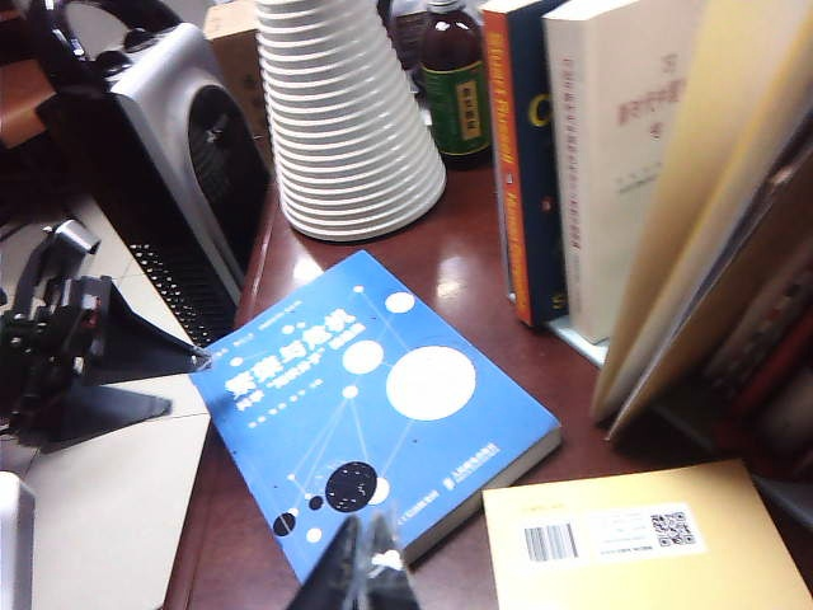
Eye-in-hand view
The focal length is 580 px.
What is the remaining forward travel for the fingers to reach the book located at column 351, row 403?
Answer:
23.7 cm more.
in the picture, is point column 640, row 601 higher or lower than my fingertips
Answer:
In the picture, point column 640, row 601 appears lower than the fingertips.
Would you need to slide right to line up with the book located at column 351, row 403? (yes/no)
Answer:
no
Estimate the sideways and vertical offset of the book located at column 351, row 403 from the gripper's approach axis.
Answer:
Go 3.9 cm to the left and 18.3 cm down.
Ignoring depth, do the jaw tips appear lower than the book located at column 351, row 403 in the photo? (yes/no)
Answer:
Yes.
